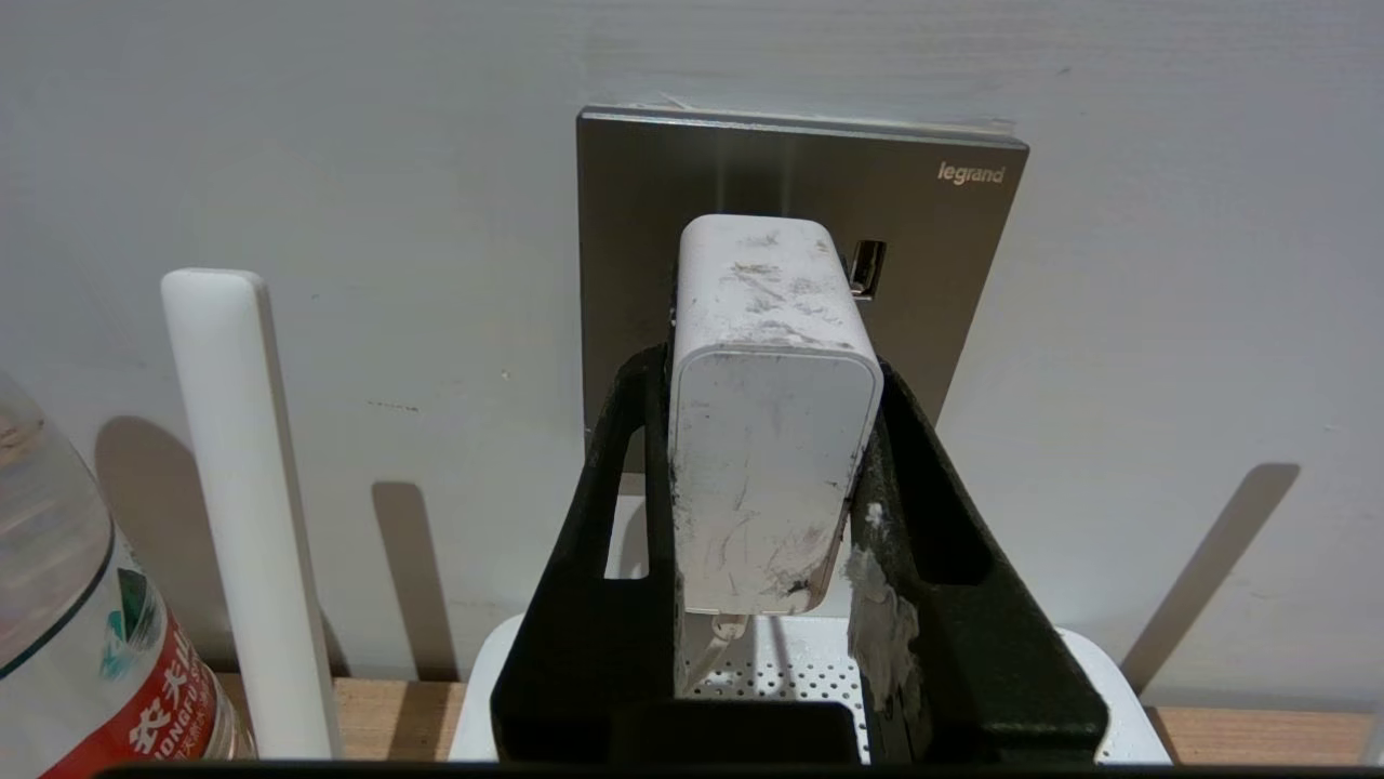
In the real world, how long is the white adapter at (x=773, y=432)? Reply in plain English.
The length of the white adapter at (x=773, y=432) is about 71 mm.
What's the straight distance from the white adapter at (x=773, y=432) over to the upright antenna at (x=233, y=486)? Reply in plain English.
Taking depth into account, the white adapter at (x=773, y=432) and the upright antenna at (x=233, y=486) are 91 mm apart.
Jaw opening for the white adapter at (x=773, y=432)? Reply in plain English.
For the white adapter at (x=773, y=432), the width is 29 mm.
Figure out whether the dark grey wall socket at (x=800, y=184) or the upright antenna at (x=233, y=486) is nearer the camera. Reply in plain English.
Weighing the upright antenna at (x=233, y=486) against the dark grey wall socket at (x=800, y=184) for camera distance, the nearer is the upright antenna.
